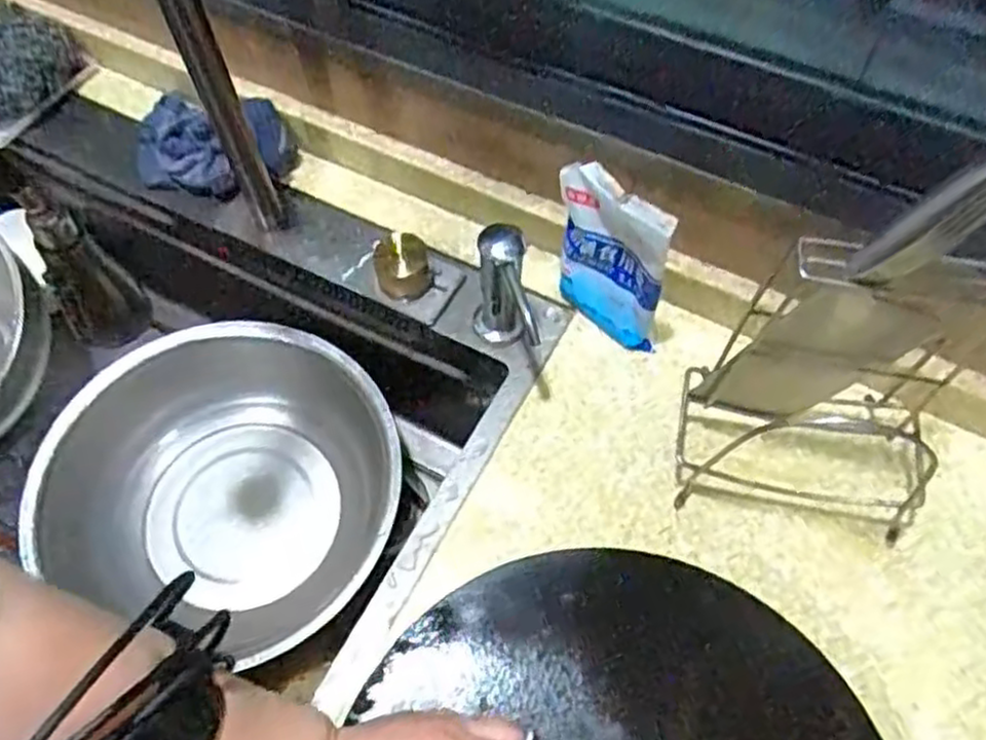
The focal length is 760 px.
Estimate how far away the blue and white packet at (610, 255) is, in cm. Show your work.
Opposite edges: (567, 165), (650, 351)
Actual size ≈ 16.0 cm
Apparent size = √((650 - 567)² + (351 - 165)²) = 204 px
Distance from the camera = focal length · actual size / apparent size = 760 · 16.0 / 204 = 59.6 cm
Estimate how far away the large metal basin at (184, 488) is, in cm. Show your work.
Opposite edges: (61, 410), (379, 557)
Actual size ≈ 35.0 cm
Apparent size = √((379 - 61)² + (557 - 410)²) = 350 px
Distance from the camera = focal length · actual size / apparent size = 760 · 35.0 / 350 = 76.0 cm
